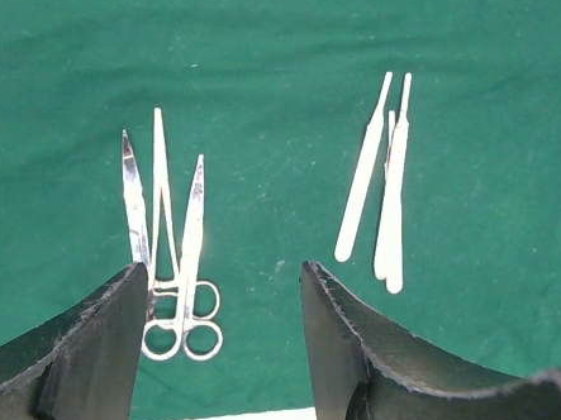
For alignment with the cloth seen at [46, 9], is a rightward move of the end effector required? nope
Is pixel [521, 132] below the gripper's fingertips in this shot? nope
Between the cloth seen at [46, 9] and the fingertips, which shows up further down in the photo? the fingertips
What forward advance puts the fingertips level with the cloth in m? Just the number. 0.172
